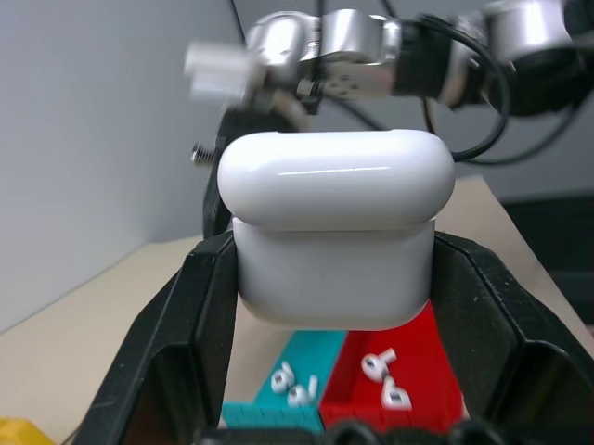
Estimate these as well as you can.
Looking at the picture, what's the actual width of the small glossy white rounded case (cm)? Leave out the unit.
4.7
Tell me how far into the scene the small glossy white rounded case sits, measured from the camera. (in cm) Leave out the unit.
7.5
